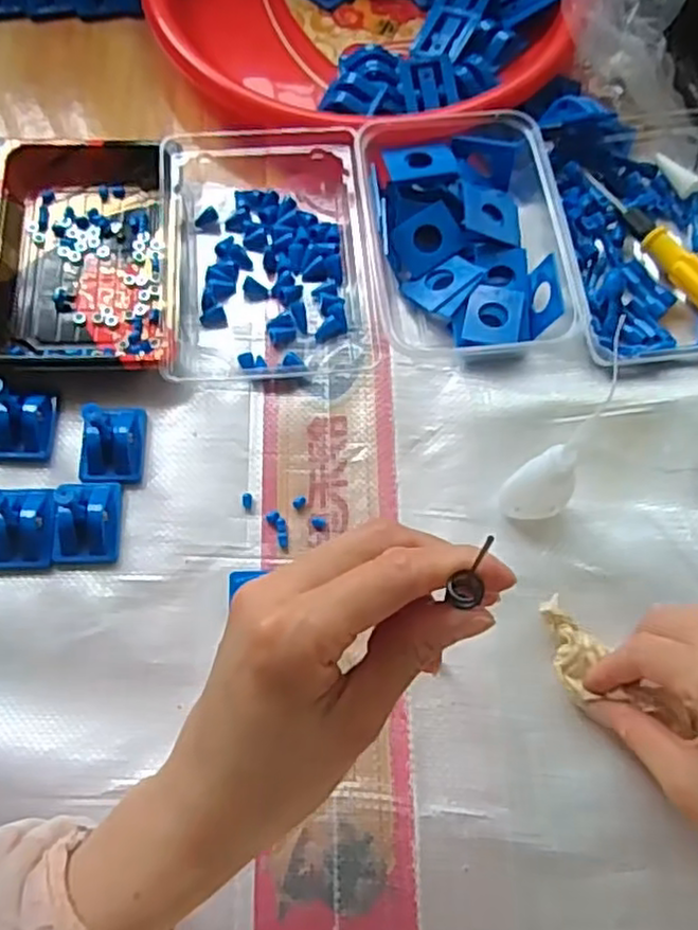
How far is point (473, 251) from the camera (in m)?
0.41
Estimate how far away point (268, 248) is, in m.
0.42
